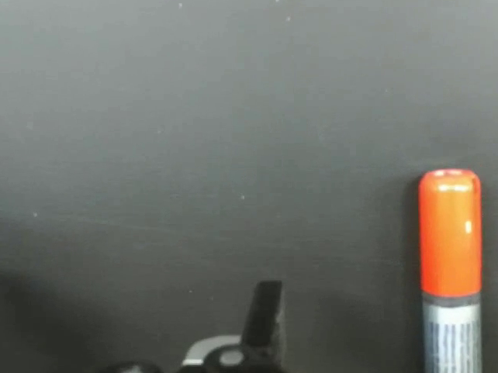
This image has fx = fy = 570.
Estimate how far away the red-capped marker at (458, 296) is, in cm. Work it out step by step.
Actual size ≈ 1.8 cm
Edge pixels: (421, 297), (480, 296)
Size in pixels = sqrt((480 - 421)^2 + (297 - 296)^2) = 59 px
Depth = focal length * actual size / size in pixels = 570 * 1.8 / 59 = 17.4 cm
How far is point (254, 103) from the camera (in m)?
0.174
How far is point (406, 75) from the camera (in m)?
0.172
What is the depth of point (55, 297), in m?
0.189
